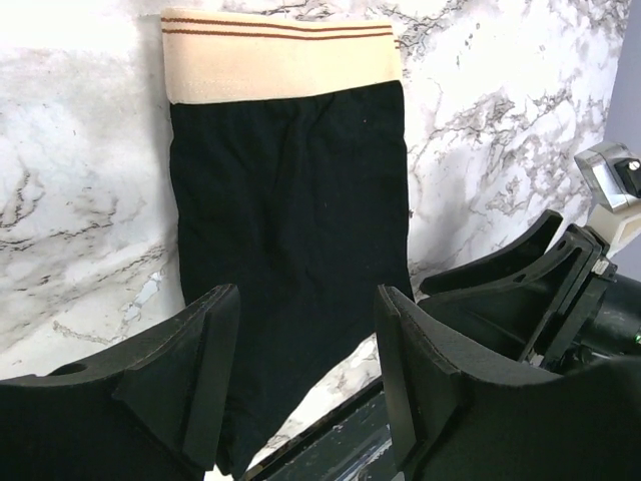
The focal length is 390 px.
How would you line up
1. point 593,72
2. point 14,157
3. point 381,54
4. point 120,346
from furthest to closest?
point 593,72 > point 381,54 > point 14,157 > point 120,346

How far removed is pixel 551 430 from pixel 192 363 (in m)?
0.078

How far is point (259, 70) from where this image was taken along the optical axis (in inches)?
7.39

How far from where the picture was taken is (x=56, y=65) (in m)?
0.144

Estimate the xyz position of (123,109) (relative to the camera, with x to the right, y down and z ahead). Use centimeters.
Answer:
(-8.4, -5.7, 16.3)

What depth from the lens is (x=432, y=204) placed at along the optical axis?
32.8 cm

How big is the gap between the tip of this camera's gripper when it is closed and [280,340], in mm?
102

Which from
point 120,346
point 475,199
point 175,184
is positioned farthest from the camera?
point 475,199

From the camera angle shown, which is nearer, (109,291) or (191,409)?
(191,409)

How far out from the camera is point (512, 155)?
401 millimetres

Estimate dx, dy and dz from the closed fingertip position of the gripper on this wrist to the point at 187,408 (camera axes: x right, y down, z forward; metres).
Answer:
(-0.025, 0.020, -0.057)

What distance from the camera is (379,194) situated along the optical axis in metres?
0.269

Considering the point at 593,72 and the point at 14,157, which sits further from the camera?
the point at 593,72

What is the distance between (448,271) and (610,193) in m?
0.130

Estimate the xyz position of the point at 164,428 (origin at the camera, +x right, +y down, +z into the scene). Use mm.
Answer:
(-32, 37, 79)

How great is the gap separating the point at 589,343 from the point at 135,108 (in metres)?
0.307

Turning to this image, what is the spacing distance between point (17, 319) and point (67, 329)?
19mm

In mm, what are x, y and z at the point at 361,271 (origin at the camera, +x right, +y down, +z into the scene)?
(26, 18, 278)

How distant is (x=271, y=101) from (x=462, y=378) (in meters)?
0.168

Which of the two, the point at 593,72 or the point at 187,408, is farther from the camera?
the point at 593,72

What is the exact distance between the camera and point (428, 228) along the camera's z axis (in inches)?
13.16

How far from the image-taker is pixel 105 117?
0.159 m

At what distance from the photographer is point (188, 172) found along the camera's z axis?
17.7cm

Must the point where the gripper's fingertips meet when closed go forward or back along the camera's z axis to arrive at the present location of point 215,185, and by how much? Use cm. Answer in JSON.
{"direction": "forward", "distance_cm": 3.7}

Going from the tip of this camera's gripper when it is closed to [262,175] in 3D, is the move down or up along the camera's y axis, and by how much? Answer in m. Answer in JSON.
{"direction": "up", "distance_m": 0.055}

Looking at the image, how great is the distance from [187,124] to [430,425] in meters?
0.154

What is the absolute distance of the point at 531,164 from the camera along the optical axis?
0.435m
